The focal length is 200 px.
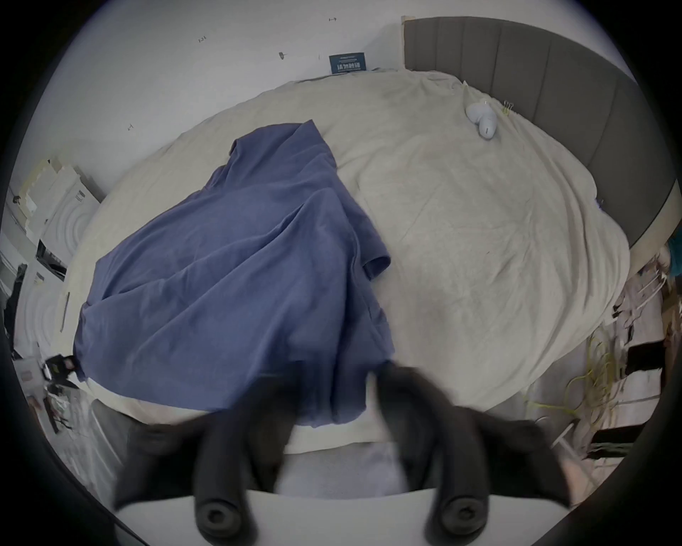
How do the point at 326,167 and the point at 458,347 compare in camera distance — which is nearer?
the point at 458,347

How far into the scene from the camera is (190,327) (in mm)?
193

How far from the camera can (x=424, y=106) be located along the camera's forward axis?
0.297 meters

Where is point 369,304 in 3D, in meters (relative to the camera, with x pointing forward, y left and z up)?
(0.164, -0.024, -0.025)

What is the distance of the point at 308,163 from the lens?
27.1 centimetres

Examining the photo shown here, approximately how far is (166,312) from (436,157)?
16.96 inches

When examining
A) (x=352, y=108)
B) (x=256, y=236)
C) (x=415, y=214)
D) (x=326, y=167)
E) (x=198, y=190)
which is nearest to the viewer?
(x=415, y=214)

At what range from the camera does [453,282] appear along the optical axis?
0.516ft

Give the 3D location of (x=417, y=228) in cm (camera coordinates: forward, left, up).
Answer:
(18.4, -7.4, 4.4)

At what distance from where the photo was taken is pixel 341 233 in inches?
7.07

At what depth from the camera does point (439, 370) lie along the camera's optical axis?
0.430 ft

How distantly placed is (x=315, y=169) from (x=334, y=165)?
0.037 meters

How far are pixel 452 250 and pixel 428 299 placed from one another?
55 millimetres

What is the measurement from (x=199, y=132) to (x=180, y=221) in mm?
533

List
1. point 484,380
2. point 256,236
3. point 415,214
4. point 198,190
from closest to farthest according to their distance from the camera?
point 484,380 < point 415,214 < point 256,236 < point 198,190

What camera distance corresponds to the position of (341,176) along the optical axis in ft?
0.752

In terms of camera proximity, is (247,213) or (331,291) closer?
(331,291)

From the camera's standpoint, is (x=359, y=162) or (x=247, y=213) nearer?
(x=359, y=162)

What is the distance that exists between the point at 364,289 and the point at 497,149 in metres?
0.328

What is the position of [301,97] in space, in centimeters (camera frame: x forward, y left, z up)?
(42.6, 11.3, 50.4)

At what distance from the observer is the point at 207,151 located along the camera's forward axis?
349mm

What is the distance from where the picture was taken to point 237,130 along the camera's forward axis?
37.3 cm

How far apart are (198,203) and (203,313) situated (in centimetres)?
21.4
